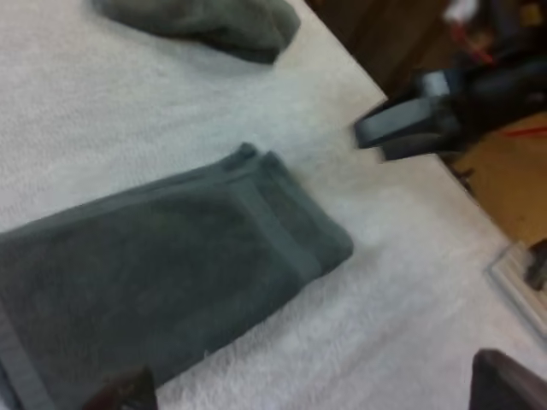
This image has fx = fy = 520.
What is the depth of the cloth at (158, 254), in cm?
43.2
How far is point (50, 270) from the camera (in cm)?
37.1
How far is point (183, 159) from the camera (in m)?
0.486
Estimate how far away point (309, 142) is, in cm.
57.9
